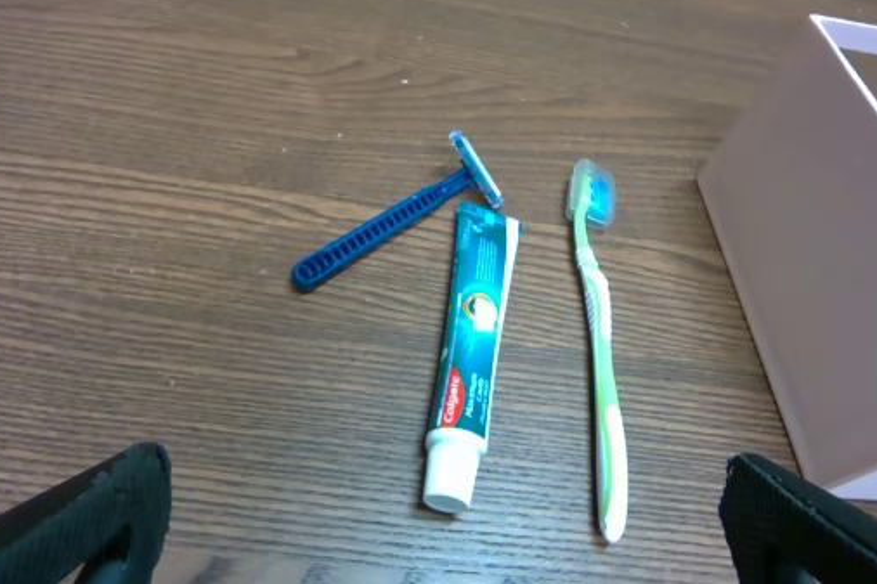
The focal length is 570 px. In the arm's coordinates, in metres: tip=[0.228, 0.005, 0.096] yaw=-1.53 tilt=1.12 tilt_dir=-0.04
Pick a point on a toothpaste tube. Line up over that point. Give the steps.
Toothpaste tube: at (486, 227)
Where the gripper would land: below the image
Gap right in the image ≈ 0.033 m
Gap up in the image ≈ 0.150 m
Image right, in the arm's axes = (cos(yaw), sin(yaw)) = (cos(-1.53), sin(-1.53)) = (0.041, -0.999)
Image up, in the arm's axes = (-sin(yaw), cos(yaw)) = (0.999, 0.041)
Move = gap right × image right + gap up × image up = 0.033 × (0.041, -0.999) + 0.150 × (0.999, 0.041) = (0.151, -0.027) m
New position = tip + move = (0.228, 0.005) + (0.151, -0.027) = (0.379, -0.022) m
Length of the move = √(0.151² + (-0.027)²) = 0.153 m
Lined up to begin with (within 0.02 m)? 0.153 ≥ 0.02, so no
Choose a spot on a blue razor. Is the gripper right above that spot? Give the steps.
Blue razor: at (357, 243)
Where the gripper would land: below the image
Gap right in the image ≈ -0.025 m
Gap up in the image ≈ 0.135 m
Image right, in the arm's axes = (cos(yaw), sin(yaw)) = (cos(-1.53), sin(-1.53)) = (0.041, -0.999)
Image up, in the arm's axes = (-sin(yaw), cos(yaw)) = (0.999, 0.041)
Move = gap right × image right + gap up × image up = -0.025 × (0.041, -0.999) + 0.135 × (0.999, 0.041) = (0.134, 0.031) m
New position = tip + move = (0.228, 0.005) + (0.134, 0.031) = (0.362, 0.036) m
Length of the move = √(0.134² + 0.031²) = 0.138 m
Lined up (within 0.02 m)? 0.138 ≥ 0.02, so no
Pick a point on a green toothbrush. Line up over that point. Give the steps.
Green toothbrush: at (593, 193)
Where the gripper would land: below the image
Gap right in the image ≈ 0.095 m
Gap up in the image ≈ 0.190 m
Image right, in the arm's axes = (cos(yaw), sin(yaw)) = (cos(-1.53), sin(-1.53)) = (0.041, -0.999)
Image up, in the arm's axes = (-sin(yaw), cos(yaw)) = (0.999, 0.041)
Move = gap right × image right + gap up × image up = 0.095 × (0.041, -0.999) + 0.190 × (0.999, 0.041) = (0.194, -0.087) m
New position = tip + move = (0.228, 0.005) + (0.194, -0.087) = (0.422, -0.082) m
Length of the move = √(0.194² + (-0.087)²) = 0.213 m
Lined up to begin with (within 0.02 m)? 0.213 ≥ 0.02, so no
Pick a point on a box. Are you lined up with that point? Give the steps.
Box: at (851, 177)
Where the gripper would land: below the image
Gap right in the image ≈ 0.167 m
Gap up in the image ≈ 0.136 m
Image right, in the arm's axes = (cos(yaw), sin(yaw)) = (cos(-1.53), sin(-1.53)) = (0.041, -0.999)
Image up, in the arm's axes = (-sin(yaw), cos(yaw)) = (0.999, 0.041)
Move = gap right × image right + gap up × image up = 0.167 × (0.041, -0.999) + 0.136 × (0.999, 0.041) = (0.143, -0.161) m
New position = tip + move = (0.228, 0.005) + (0.143, -0.161) = (0.371, -0.156) m
Length of the move = √(0.143² + (-0.161)²) = 0.215 m
Lined up (within 0.02 m)? 0.215 ≥ 0.02, so no
